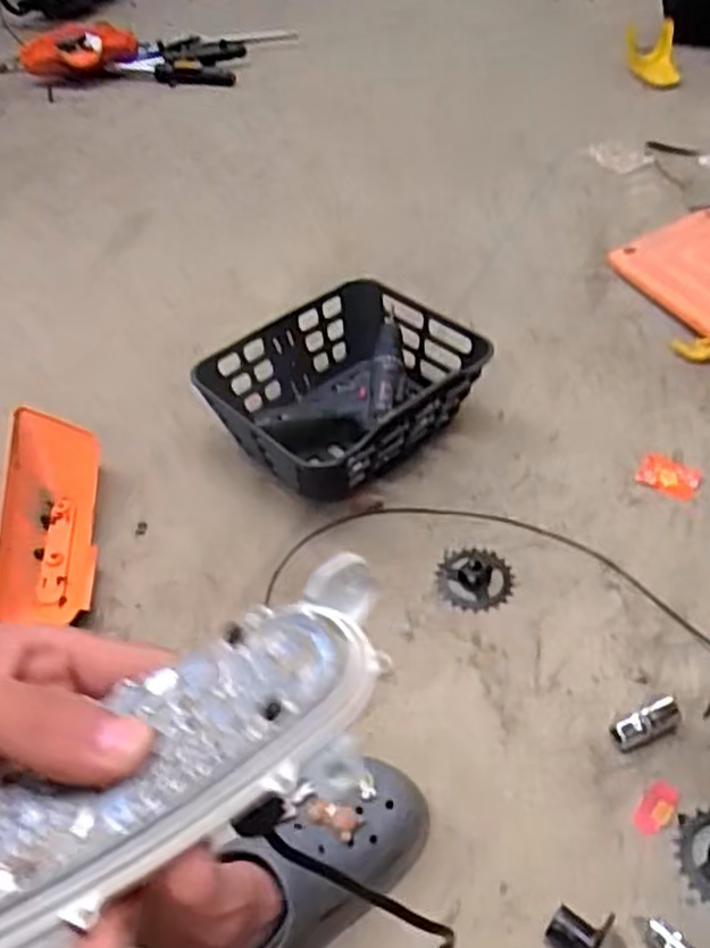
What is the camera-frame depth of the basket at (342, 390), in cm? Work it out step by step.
Edge pixels: (251, 459), (448, 316)
Physical size across the view: about 31.9 cm
Size in the image = sqrt((448 - 251)^2 + (459 - 316)^2) = 243 px
Focal length: about 800 px
Depth = focal length * physical size / size in the image = 800 * 31.9 / 243 = 105.0 cm
